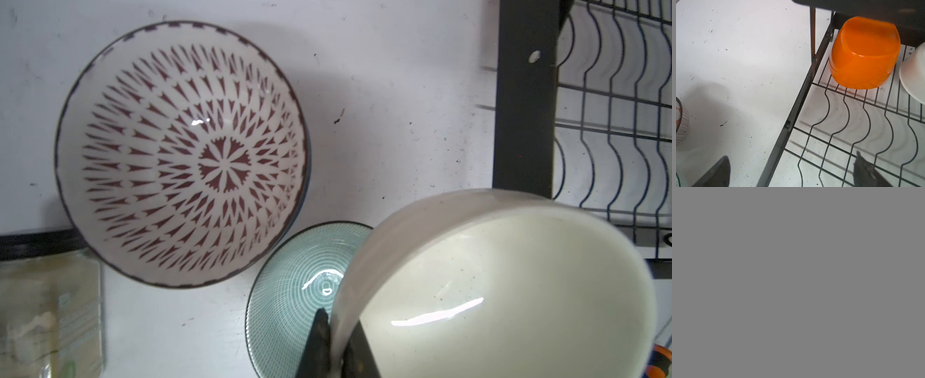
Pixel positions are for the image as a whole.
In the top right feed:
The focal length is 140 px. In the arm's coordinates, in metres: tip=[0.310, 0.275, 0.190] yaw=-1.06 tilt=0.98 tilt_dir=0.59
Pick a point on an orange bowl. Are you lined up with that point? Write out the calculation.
Orange bowl: pixel (864, 53)
Spot straight below the gripper: (803, 165)
Offset right in the image: about 0.103 m
Offset up in the image: about 0.137 m
Image right, in the arm's axes = (cos(yaw), sin(yaw)) = (cos(-1.06), sin(-1.06)) = (0.489, -0.872)
Image up, in the arm's axes = (-sin(yaw), cos(yaw)) = (0.872, 0.489)
Move = offset right * image right + offset up * image up = 0.103 * (0.489, -0.872) + 0.137 * (0.872, 0.489) = (0.170, -0.023) m
New position = tip + move = (0.310, 0.275) + (0.170, -0.023) = (0.480, 0.252) m
Distance to move = sqrt(0.170^2 + (-0.023)^2) = 0.172 m
Lined up (within 0.02 m)? 0.172 >= 0.02, so no
